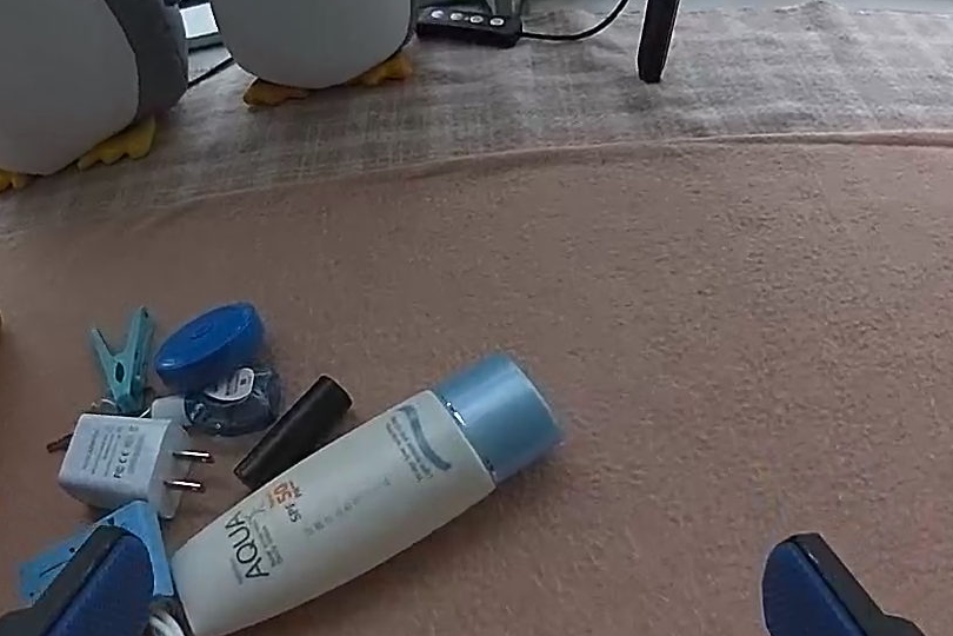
**Question:** Which way must the white sunscreen bottle move to reach the teal clothespin, left or right?
**Answer:** Left.

**Question:** The teal clothespin is the goal: which vertical direction on screen gets the white sunscreen bottle there?
**Answer:** Up.

**Question:** Would the white sunscreen bottle be too wide for fingers opened to 0.8 inches? True or false?
**Answer:** True.

